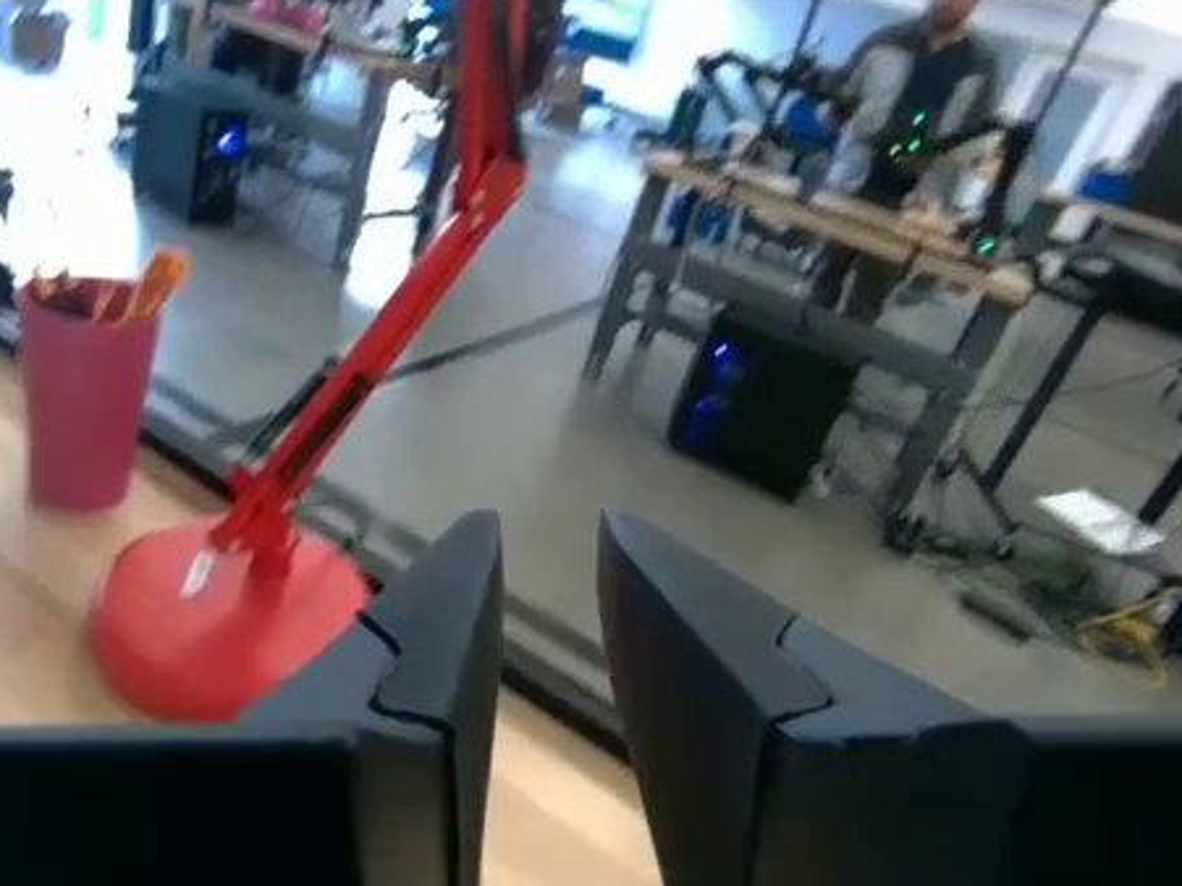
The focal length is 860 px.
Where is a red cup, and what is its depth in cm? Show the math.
Location: (85, 357)
Opposite edges: (27, 398), (142, 398)
Span in the image = 142 - 27 = 115 px
Real span ≈ 6.3 cm
Depth = focal length * real span / span in the image = 860 * 6.3 / 115 = 47.1 cm
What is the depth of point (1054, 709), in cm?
205.4
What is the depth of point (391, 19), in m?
3.401
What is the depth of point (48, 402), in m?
0.486
